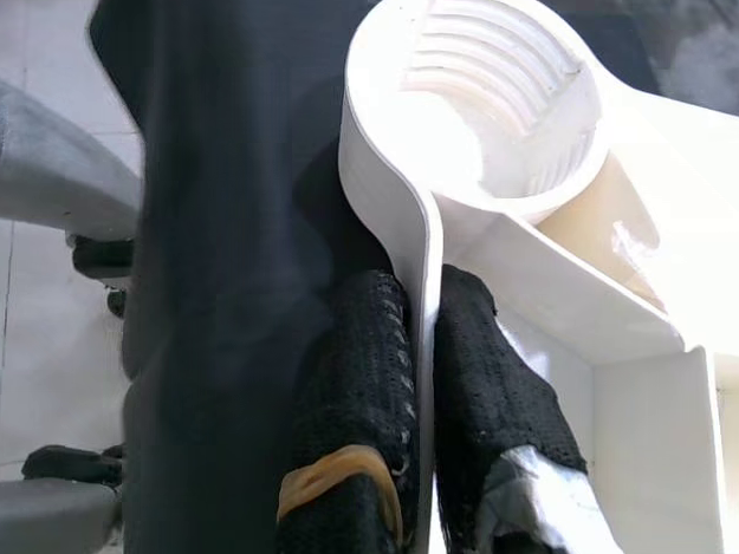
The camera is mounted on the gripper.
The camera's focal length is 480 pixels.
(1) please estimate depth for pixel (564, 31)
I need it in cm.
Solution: Close to 15 cm.
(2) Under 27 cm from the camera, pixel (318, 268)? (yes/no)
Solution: yes
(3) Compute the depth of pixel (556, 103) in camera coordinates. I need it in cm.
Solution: About 15 cm from the camera.
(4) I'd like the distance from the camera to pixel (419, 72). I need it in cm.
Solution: The camera is 15 cm from pixel (419, 72).
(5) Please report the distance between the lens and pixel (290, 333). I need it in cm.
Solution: Roughly 11 cm from the viewpoint.
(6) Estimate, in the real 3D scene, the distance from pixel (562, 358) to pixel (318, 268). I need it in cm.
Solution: 9 cm
